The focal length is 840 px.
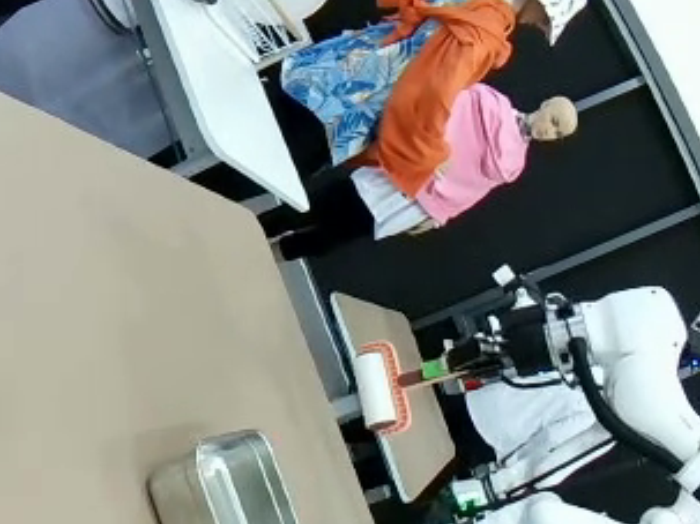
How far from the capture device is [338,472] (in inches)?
46.27

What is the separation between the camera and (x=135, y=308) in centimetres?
77.6

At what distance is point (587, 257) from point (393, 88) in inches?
86.48

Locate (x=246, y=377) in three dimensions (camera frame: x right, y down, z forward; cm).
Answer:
(-12.2, 13.6, 98.0)

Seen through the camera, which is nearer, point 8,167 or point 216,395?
point 8,167

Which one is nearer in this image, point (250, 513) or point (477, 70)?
point (250, 513)

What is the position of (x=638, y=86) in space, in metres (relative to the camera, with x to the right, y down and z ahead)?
(1.437, -0.876, 3.952)

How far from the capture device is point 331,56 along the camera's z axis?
228.2cm

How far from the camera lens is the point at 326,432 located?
1.21 m

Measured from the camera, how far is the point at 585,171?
4041mm

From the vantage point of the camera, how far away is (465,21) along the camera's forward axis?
205.4cm

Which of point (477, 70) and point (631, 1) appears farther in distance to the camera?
point (631, 1)

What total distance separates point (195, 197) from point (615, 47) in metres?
3.44

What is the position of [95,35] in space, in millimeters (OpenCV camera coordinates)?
(-1012, -939, 3235)

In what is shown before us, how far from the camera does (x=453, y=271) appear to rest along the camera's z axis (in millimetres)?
4208

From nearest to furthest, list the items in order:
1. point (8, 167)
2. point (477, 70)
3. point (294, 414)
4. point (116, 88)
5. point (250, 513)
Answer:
1. point (8, 167)
2. point (250, 513)
3. point (294, 414)
4. point (477, 70)
5. point (116, 88)

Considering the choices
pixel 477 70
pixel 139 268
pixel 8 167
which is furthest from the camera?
pixel 477 70

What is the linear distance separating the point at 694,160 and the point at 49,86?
289.8 centimetres

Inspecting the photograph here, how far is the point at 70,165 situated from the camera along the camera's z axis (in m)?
0.77

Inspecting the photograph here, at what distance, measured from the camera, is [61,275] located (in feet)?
2.19

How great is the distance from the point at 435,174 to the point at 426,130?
0.24 metres

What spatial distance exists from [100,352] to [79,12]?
2.87 metres

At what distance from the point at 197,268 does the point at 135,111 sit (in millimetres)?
2470
